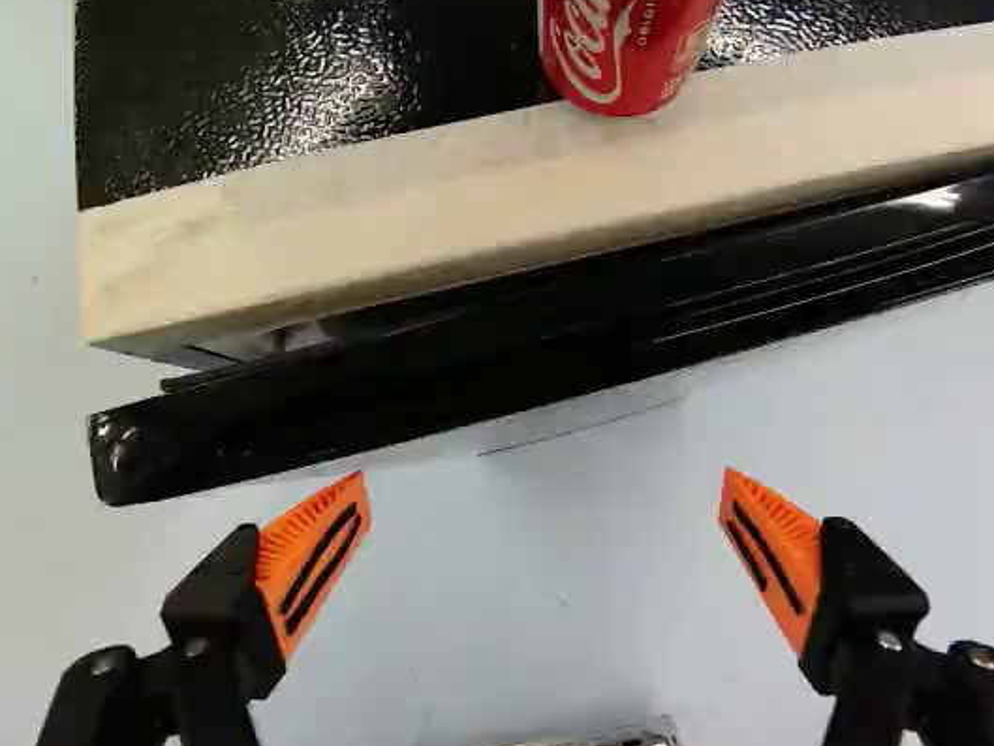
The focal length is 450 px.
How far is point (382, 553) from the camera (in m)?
0.889
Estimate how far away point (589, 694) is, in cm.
85.4
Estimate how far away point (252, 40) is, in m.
0.162
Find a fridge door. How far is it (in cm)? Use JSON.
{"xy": [487, 371], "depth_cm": 15.0}
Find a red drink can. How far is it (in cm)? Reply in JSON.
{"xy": [621, 10], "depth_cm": 11.7}
